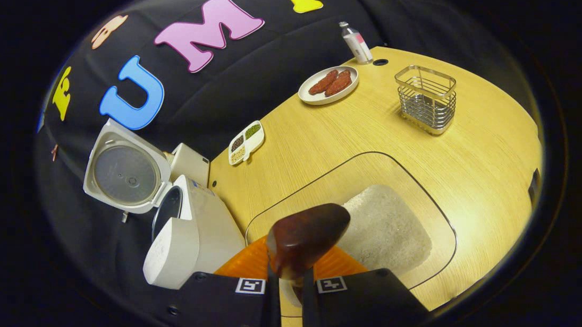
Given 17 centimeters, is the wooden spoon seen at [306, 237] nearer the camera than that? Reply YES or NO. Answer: YES
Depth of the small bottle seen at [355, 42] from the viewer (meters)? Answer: 0.378
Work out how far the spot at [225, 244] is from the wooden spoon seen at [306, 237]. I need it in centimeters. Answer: 22.6
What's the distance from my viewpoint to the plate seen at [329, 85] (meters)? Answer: 0.467
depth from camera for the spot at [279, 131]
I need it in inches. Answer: 19.7
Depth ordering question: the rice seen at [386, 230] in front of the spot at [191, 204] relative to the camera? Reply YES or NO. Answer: YES
